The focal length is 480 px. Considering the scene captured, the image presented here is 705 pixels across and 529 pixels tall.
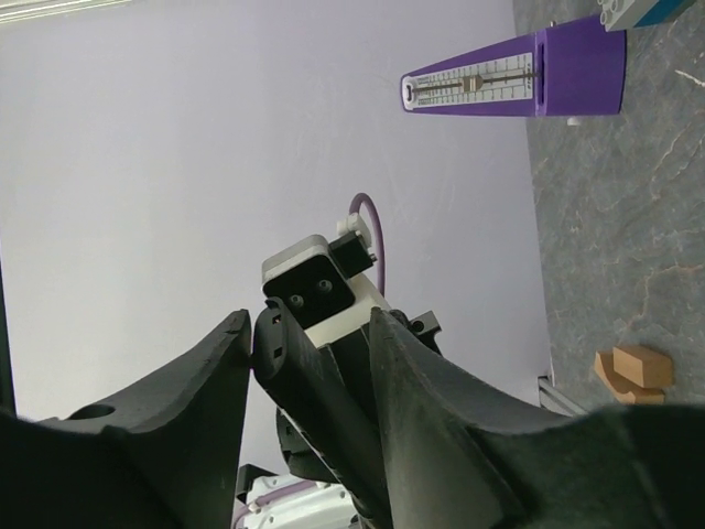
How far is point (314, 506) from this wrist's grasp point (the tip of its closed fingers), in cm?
32.2

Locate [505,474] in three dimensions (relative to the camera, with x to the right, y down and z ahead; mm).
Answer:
(16, 22, 50)

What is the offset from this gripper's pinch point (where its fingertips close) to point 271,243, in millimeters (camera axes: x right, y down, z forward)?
(-123, -53, 641)

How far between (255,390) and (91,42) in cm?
67.5

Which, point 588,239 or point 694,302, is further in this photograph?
point 588,239

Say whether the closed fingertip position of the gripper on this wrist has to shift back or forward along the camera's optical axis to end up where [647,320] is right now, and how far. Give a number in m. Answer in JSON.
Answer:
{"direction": "forward", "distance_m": 0.311}

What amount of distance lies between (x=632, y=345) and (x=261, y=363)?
47.1 cm

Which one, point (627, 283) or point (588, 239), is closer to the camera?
point (627, 283)

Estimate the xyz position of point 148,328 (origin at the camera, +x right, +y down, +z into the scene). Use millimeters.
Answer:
(-358, 113, 806)

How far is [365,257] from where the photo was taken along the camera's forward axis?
0.885 ft

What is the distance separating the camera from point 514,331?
0.771 meters

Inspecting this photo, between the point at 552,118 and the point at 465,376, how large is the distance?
2.021 feet

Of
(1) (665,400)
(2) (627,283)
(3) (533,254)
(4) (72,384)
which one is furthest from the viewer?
(4) (72,384)

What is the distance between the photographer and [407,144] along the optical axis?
0.774 m

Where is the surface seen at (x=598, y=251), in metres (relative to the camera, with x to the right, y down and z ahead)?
(0.267, -0.014, 0.539)

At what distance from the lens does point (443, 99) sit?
491mm

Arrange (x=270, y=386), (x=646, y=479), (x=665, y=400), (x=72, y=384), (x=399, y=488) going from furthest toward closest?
(x=72, y=384) > (x=665, y=400) > (x=270, y=386) > (x=399, y=488) > (x=646, y=479)

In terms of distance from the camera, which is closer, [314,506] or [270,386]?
[270,386]

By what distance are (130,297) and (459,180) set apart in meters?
0.592

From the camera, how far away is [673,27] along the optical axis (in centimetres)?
38.2

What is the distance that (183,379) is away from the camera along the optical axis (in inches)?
3.50

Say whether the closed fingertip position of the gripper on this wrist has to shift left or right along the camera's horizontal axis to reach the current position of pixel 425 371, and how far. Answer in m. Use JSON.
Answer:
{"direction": "right", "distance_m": 0.028}

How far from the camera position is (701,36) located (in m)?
0.355

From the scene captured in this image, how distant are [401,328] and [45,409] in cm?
93.6

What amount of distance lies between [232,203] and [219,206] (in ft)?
0.078

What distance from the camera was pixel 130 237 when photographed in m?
0.804

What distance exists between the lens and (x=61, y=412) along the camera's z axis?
2.690ft
